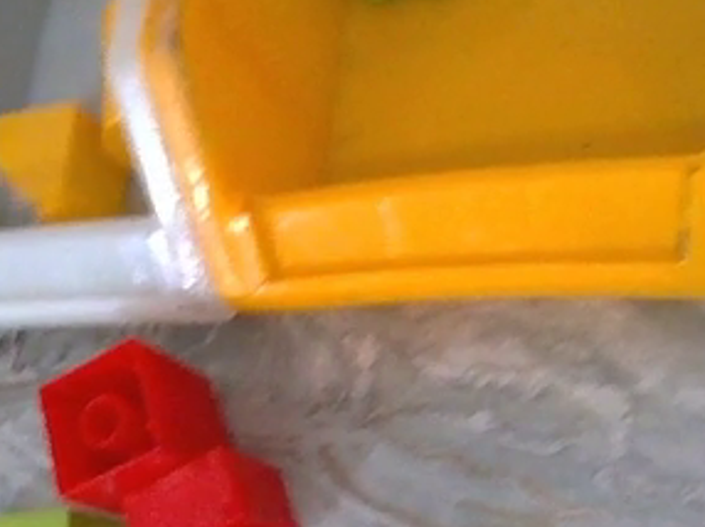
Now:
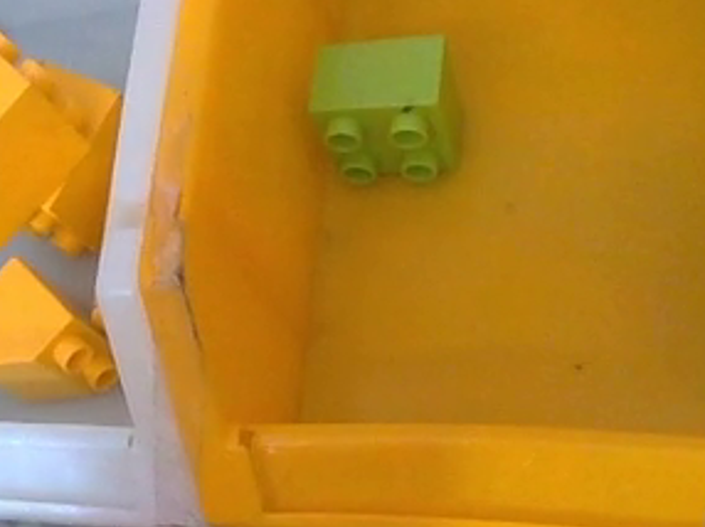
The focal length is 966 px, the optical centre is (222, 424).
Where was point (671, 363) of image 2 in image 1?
[672, 132]
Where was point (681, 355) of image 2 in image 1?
[682, 124]
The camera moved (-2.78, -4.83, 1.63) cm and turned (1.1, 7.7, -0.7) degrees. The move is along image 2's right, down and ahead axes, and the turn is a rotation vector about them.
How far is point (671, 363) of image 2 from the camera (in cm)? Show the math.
In image 1: (672, 132)
Lens distortion: small
With the camera's turn undone = (672, 132) rotated by (-1.1, -7.7, 0.7) degrees = (524, 171)
Parallax in y = 171 - 363 = -192 px
Pixels from centre = 171 - 424 = -253 px
Depth = (focal length · move down - pixels from centre · move ahead) / parallax = (966 · (-4.83) - (-253) · 1.63) / (-192) = (-4665.78 - (-412.39)) / (-192) = -4253.39 / (-192) = 22.2 cm
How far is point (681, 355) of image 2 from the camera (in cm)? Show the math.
In image 1: (682, 124)
Lens distortion: small
With the camera's turn undone = (682, 124) rotated by (-1.1, -7.7, 0.7) degrees = (533, 164)
Parallax in y = 164 - 355 = -191 px
Pixels from centre = 164 - 424 = -260 px
Depth = (focal length · move down - pixels from centre · move ahead) / parallax = (966 · (-4.83) - (-260) · 1.63) / (-191) = (-4665.78 - (-423.8)) / (-191) = -4241.98 / (-191) = 22.2 cm
